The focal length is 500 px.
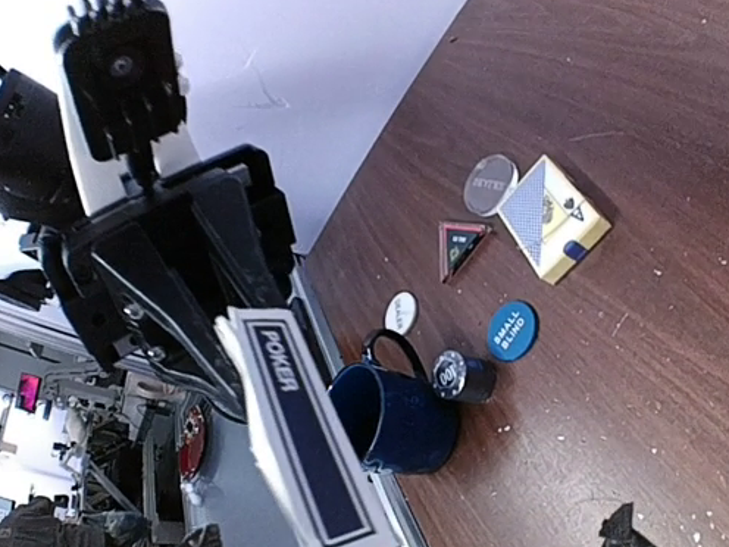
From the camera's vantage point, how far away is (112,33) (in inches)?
4.76

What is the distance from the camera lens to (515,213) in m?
0.396

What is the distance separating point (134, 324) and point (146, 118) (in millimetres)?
78

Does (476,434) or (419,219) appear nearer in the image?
(476,434)

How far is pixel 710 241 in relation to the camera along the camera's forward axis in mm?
263

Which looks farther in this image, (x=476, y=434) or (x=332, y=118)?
(x=332, y=118)

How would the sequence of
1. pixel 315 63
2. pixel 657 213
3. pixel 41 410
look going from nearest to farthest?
pixel 657 213 < pixel 315 63 < pixel 41 410

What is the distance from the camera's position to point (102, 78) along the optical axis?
12.9 centimetres

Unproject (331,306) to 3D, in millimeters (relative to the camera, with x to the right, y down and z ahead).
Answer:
(-43, 43, 653)

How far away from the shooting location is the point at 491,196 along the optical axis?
44.8 cm

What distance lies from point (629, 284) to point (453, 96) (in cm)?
35.6

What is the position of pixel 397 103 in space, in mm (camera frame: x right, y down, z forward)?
(47, -253, 716)

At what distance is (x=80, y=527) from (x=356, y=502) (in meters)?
3.022

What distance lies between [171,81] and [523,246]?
0.982ft

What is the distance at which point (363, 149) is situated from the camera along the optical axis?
0.747m

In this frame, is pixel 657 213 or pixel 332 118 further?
pixel 332 118

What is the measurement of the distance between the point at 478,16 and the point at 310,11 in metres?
0.229

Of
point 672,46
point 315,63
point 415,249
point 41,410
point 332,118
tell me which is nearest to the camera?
point 672,46

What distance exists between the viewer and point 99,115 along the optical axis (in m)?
0.138

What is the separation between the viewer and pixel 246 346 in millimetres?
120

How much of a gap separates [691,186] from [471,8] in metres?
0.460

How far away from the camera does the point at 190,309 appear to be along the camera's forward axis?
0.477 feet

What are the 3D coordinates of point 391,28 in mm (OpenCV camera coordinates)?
(34, -352, 660)
